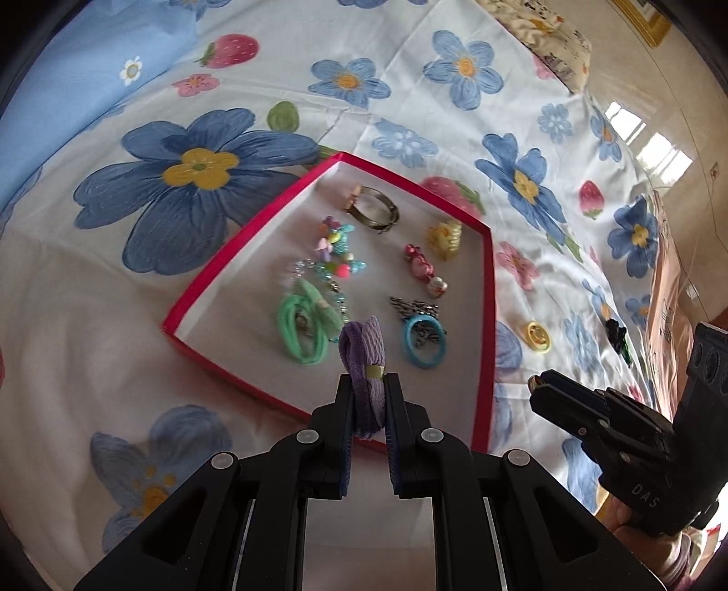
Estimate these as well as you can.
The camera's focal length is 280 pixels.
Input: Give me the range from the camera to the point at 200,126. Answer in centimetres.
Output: 25.0 centimetres
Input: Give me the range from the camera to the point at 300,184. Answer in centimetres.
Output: 24.3 centimetres
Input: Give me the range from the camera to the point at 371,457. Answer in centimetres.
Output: 14.7 centimetres
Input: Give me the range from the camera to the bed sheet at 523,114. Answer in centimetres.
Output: 42.9 centimetres
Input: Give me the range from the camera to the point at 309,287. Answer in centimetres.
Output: 19.2 centimetres
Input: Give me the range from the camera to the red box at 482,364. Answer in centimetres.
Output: 20.8 centimetres
